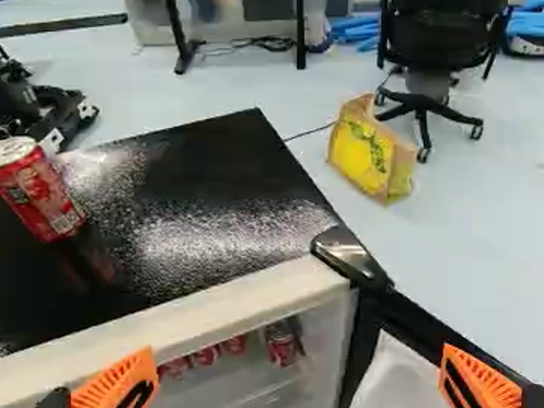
Q1. Tell me the distance between the camera and point (496, 297). Round it. Tell me briefly.
A1. Estimated at 4 feet.

Q2. What is the distance between the camera and point (385, 12)? Round it. Tell me briefly.
A2. 6 feet or so.

Q3. What is the depth value of point (395, 139)? Round it. Tell me briefly.
A3. Estimated at 5 feet.

Q4. Depth-wise, point (26, 14) or the red can located at (36, 191): which comes first? Tell me briefly.
A4. I'd say the red can located at (36, 191).

